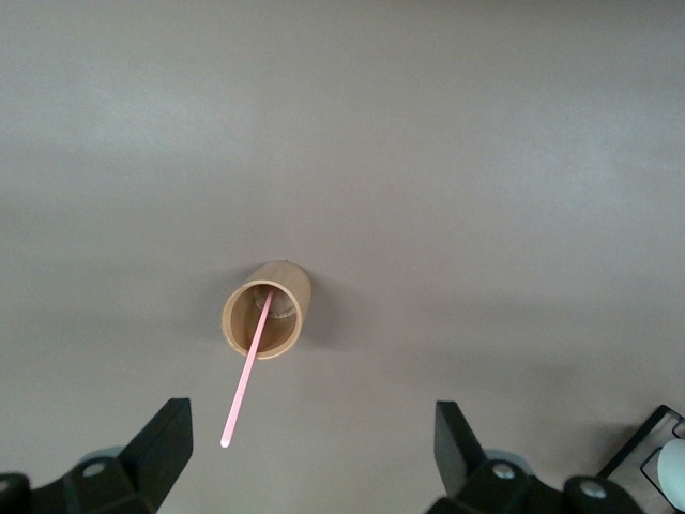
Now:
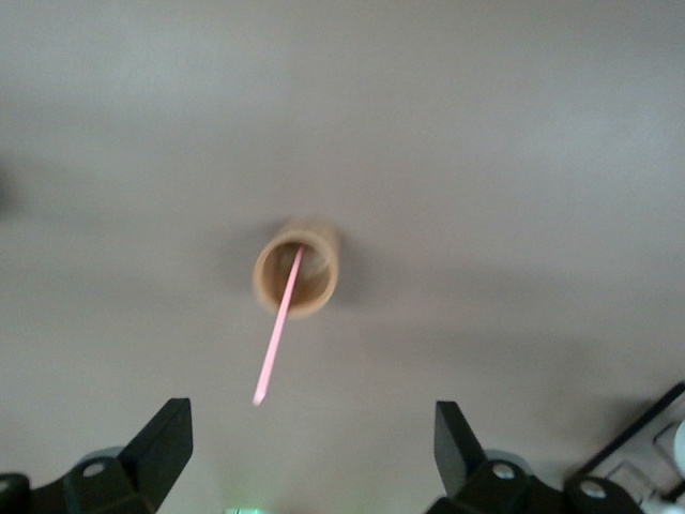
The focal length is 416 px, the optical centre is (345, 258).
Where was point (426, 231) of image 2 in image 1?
[394, 268]
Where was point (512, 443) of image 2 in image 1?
hidden
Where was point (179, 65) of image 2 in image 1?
[149, 124]
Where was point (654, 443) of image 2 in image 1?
[641, 472]
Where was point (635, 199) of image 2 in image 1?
[593, 227]
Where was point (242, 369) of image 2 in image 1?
[221, 415]
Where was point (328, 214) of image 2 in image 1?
[297, 257]
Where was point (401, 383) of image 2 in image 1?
[382, 421]
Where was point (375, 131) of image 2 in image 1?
[338, 175]
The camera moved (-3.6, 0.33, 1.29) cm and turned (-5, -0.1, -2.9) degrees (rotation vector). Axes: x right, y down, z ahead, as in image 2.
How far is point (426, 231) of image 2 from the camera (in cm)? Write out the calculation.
Match in image 1: (394, 268)
Lens distortion: small
Without the rotation = (394, 268) rotated by (5, 0.1, 2.9) degrees = (395, 234)
Shift in x = 395 - 426 = -31 px
Pixels from centre = 395 - 345 = 50 px
Depth = (focal length · move right - pixels from centre · move ahead) / shift = (416 · (-3.6) - 50 · 1.29) / (-31) = (-1497.6 - 64.5) / (-31) = -1562.1 / (-31) = 50.4 cm
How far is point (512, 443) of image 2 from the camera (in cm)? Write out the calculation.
Match in image 1: hidden, so can't triangulate
Depth by eye ≈ 58.5 cm
